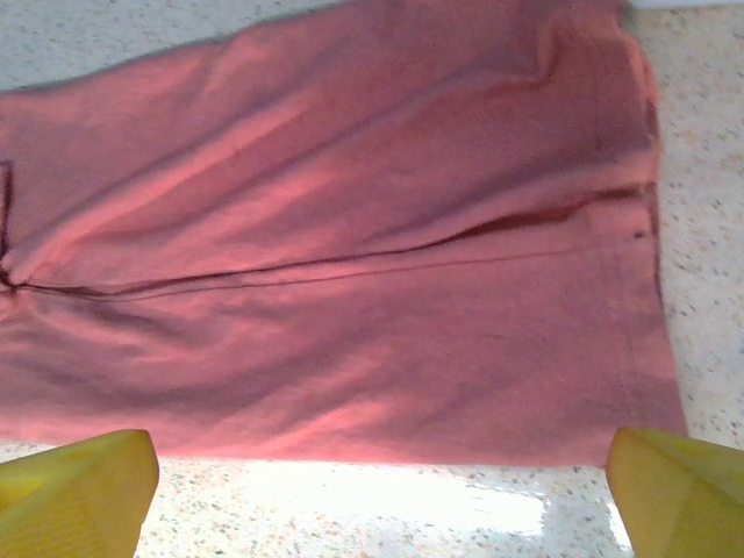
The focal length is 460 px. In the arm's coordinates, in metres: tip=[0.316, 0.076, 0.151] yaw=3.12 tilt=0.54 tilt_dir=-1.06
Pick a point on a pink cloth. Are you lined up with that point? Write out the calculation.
Pink cloth: at (350, 231)
Going straight down, the gripper lands at: (460, 352)
Gap right in the picture ≈ -0.056 m
Gap up in the picture ≈ 0.062 m
Picture right, in the arm's axes = (cos(yaw), sin(yaw)) = (cos(3.12), sin(3.12)) = (-1.000, 0.022)
Picture up, in the arm's axes = (-sin(yaw), cos(yaw)) = (-0.022, -1.000)
Move = gap right · picture right + gap up · picture up = -0.056 · (-1.000, 0.022) + 0.062 · (-0.022, -1.000) = (0.055, -0.063) m
Goal = tip + move = (0.316, 0.076) + (0.055, -0.063) = (0.371, 0.013) m
Distance to move = √(0.055² + (-0.063)²) = 0.084 m
Lined up (within 0.02 m)? 0.084 ≥ 0.02, so no
